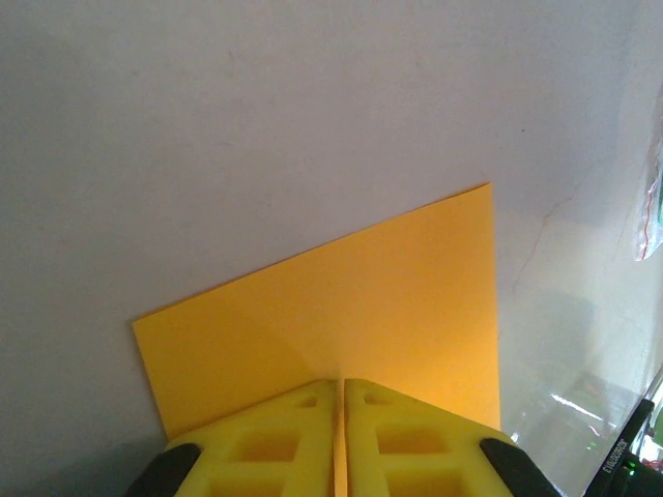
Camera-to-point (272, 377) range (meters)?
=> 0.081
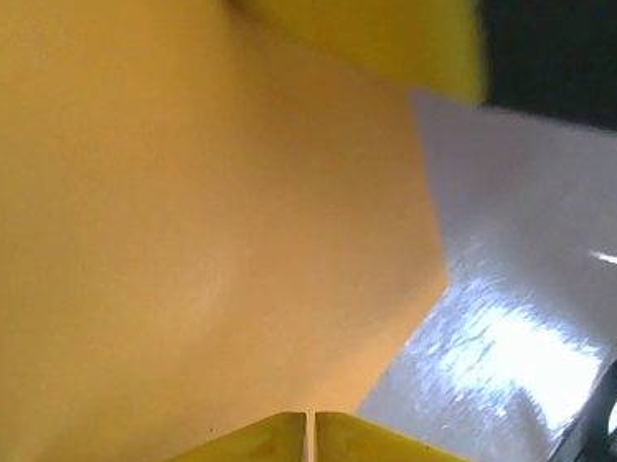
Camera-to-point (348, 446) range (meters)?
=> 0.080
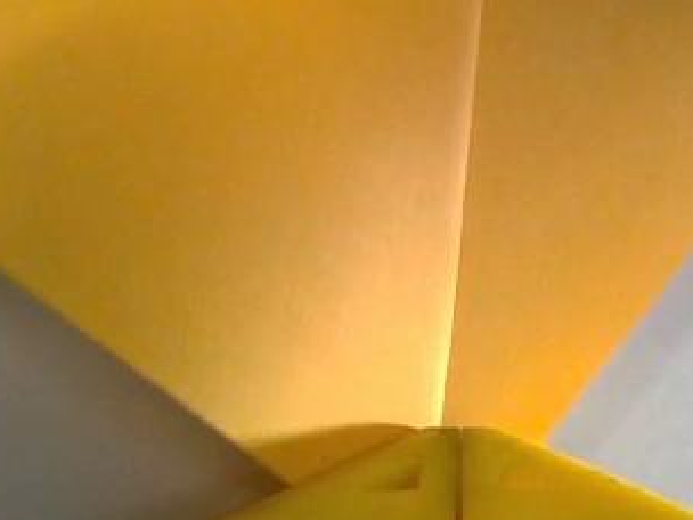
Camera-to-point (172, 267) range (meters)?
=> 0.077
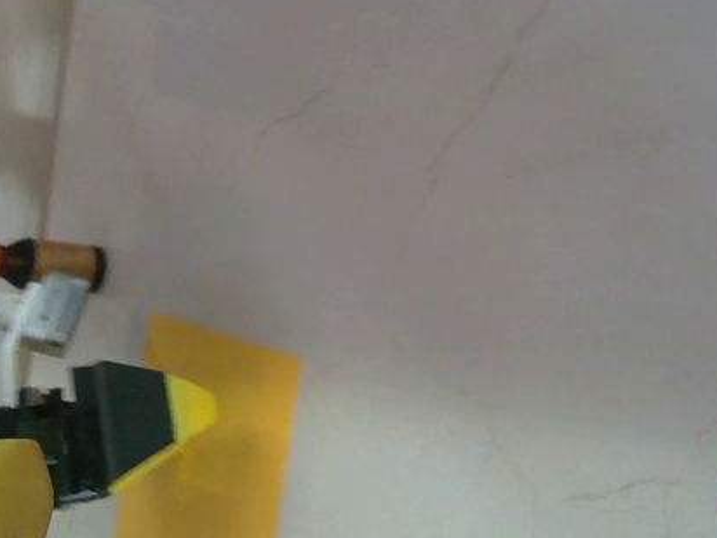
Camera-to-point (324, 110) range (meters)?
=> 0.398
